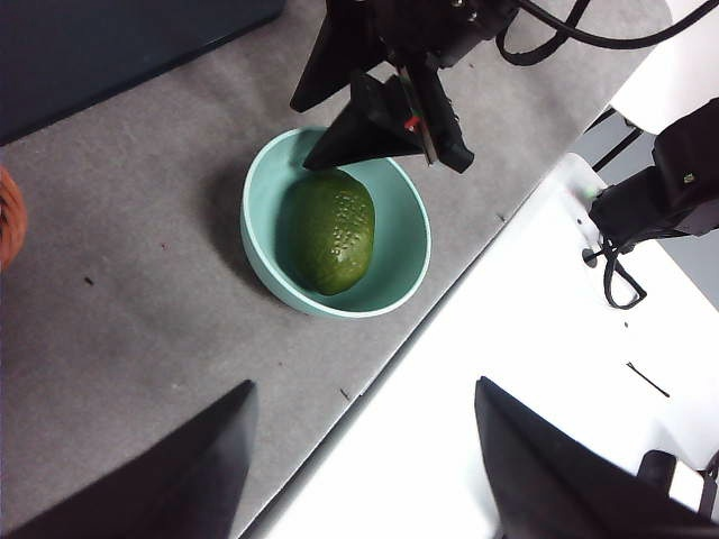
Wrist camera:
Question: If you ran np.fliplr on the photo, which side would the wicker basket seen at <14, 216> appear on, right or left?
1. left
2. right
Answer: 2.

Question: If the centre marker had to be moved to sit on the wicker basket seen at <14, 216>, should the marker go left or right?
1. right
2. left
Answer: 2.

